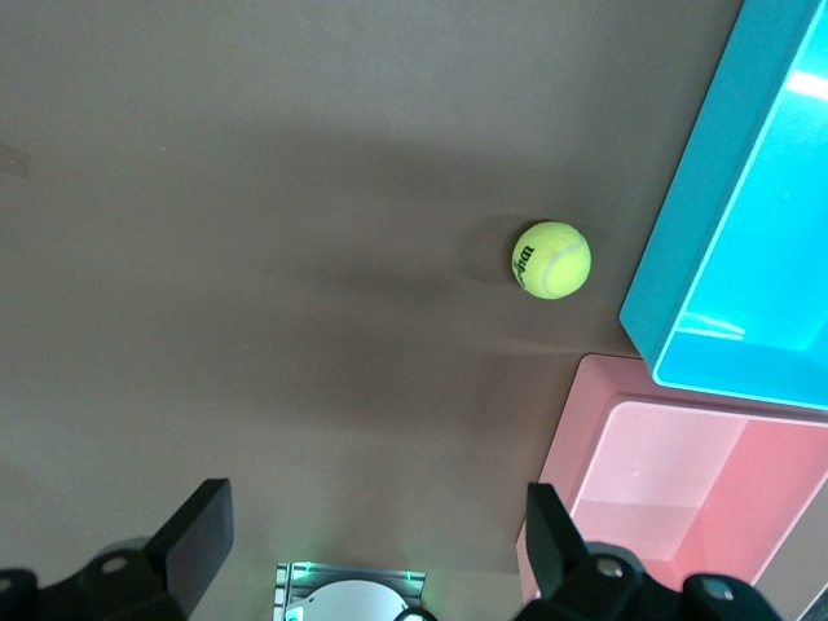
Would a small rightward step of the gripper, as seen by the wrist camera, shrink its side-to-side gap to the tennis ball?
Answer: yes
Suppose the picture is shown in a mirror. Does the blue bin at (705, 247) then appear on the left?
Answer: yes
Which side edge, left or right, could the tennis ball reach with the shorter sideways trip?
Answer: right
